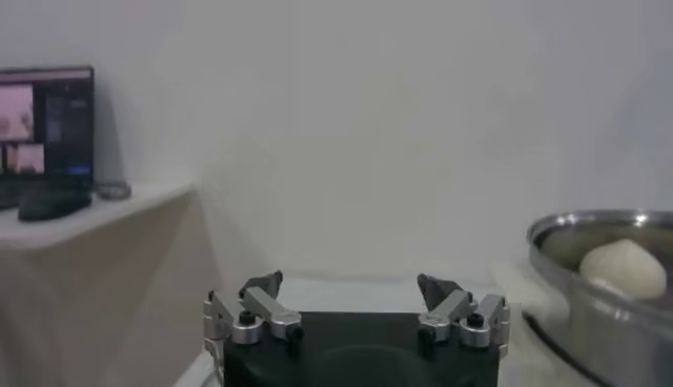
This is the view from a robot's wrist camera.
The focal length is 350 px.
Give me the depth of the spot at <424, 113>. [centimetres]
Maybe 63.5 cm.

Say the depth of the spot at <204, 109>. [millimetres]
Estimated at 714 mm.

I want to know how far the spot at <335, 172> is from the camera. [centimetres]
It's roughly 69.0 cm from the lens.

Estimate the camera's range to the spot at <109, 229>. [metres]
Depth: 0.821 m.

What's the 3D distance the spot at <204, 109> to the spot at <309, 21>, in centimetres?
Roughly 27.7 cm.

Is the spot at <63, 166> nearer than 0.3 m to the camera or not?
no

